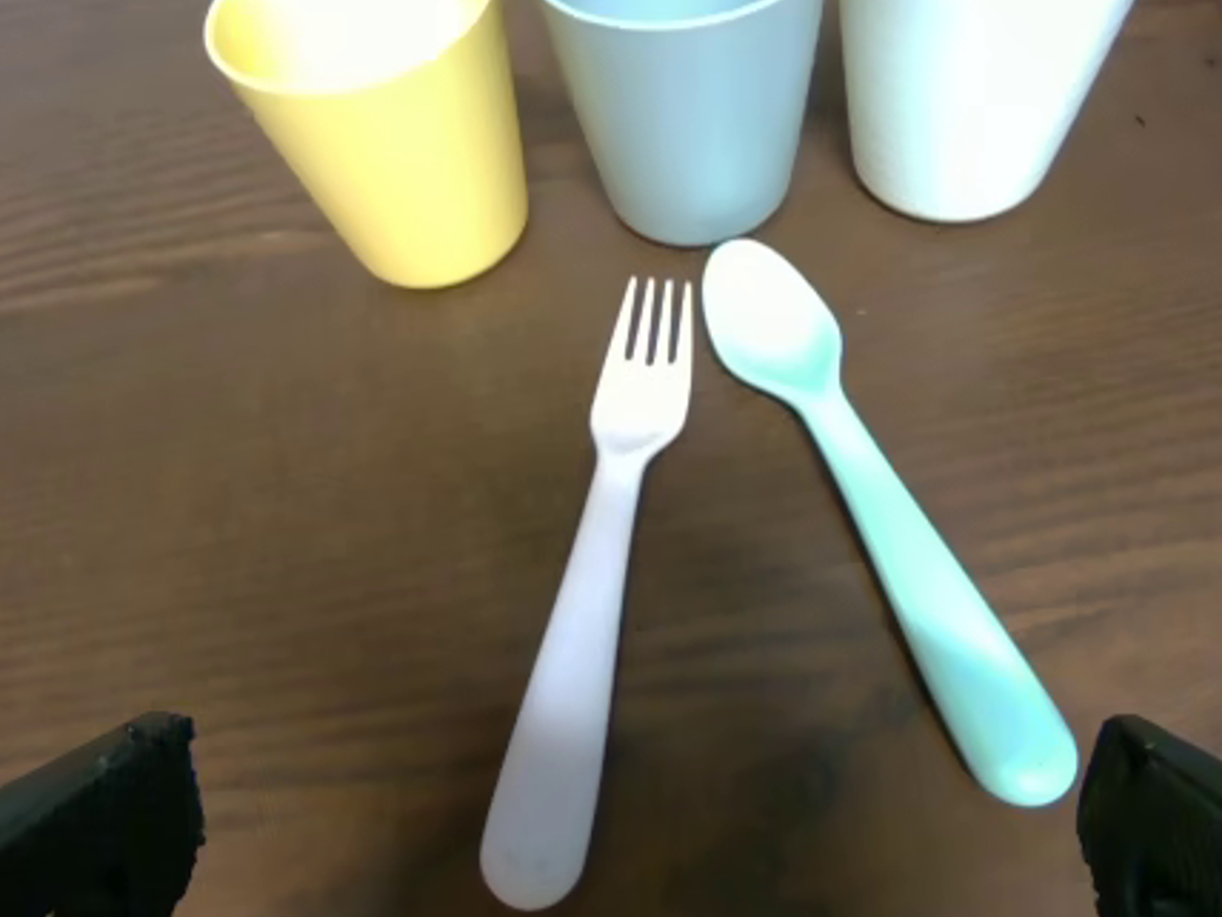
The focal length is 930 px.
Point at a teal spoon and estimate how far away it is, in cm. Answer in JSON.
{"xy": [892, 541], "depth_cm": 21.3}
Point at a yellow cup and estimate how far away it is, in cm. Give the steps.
Location: (378, 95)
Opposite edges: (262, 123), (513, 86)
Size in pixels = √((513 - 262)² + (123 - 86)²) = 254 px
Physical size ≈ 6.5 cm
Depth = focal length × physical size / size in pixels = 930 × 6.5 / 254 = 23.8 cm
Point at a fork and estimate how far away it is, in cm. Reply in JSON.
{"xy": [595, 609], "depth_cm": 21.9}
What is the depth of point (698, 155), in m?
0.248
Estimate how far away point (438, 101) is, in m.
0.228
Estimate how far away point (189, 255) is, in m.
0.312
